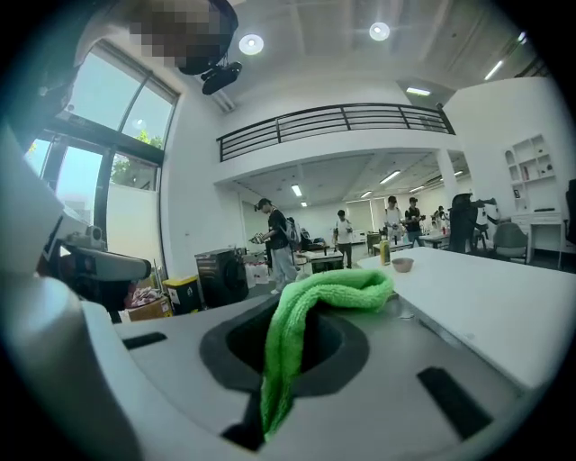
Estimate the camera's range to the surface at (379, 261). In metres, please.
0.74 metres

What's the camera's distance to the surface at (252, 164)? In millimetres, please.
2491 millimetres

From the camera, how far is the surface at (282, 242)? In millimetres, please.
2001 millimetres

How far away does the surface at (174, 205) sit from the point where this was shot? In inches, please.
69 inches

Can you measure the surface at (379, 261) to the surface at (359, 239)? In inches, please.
232 inches

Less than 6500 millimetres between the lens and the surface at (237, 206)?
Yes

